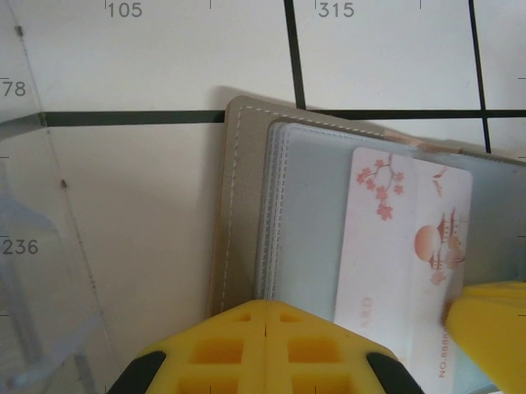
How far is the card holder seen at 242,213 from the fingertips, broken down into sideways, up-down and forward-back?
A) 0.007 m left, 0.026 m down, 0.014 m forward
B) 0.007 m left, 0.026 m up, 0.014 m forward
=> B) 0.007 m left, 0.026 m up, 0.014 m forward
